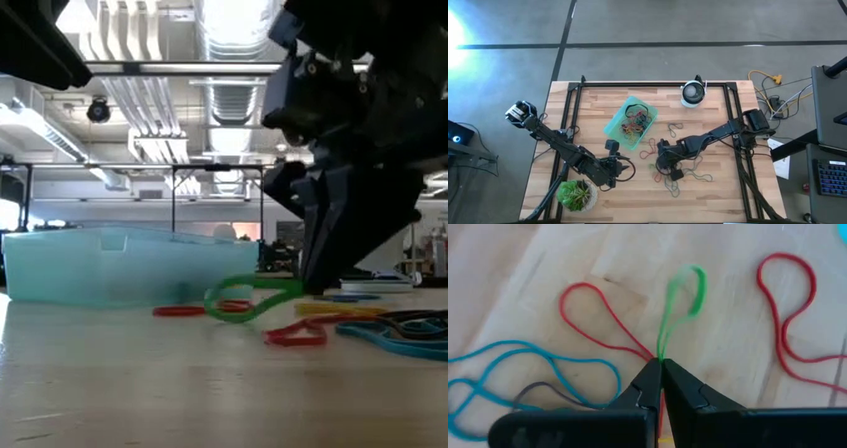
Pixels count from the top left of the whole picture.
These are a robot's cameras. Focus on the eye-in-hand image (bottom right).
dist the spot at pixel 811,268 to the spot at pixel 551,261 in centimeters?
17.9
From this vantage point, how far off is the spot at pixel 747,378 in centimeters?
12.7
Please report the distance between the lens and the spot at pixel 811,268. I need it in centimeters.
14.0
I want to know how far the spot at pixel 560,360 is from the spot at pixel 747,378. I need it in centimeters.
11.7
